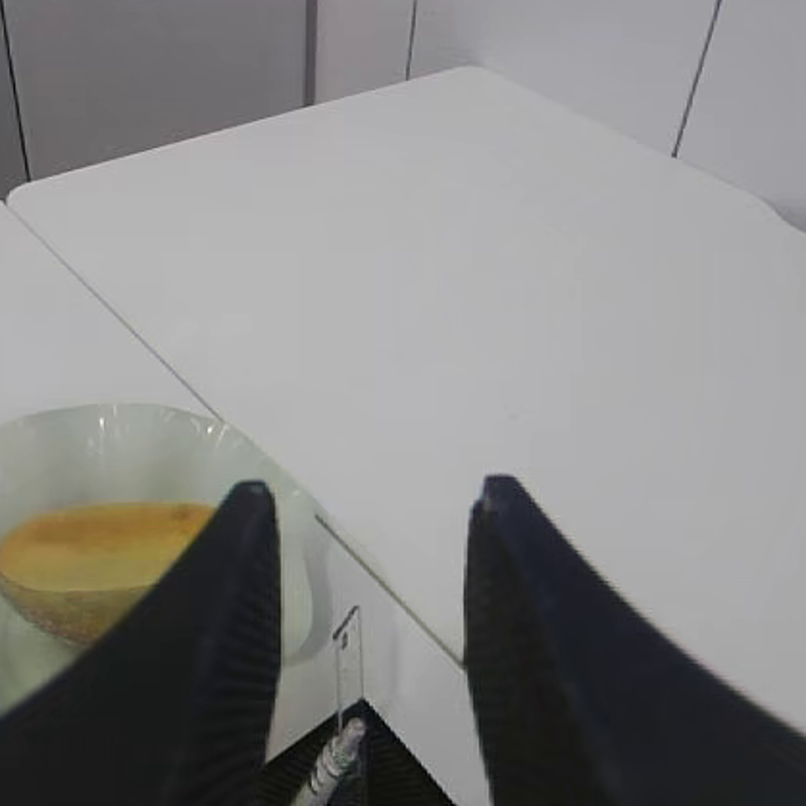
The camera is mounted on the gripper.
Input: How far would my fingertips travel in a straight line to get to the bread located at x=87, y=556? Answer in centimetres.
Output: around 36.4 centimeters
Input: How far to go forward till I'm level with the ruler located at x=345, y=654? Answer in centimetres.
Output: around 27.1 centimeters
Input: Before approaching the ruler located at x=345, y=654, how far must I move horizontally and vertically to be lined up? Answer in centimetres.
Output: 0.9 centimeters to the left, then 29.2 centimeters down
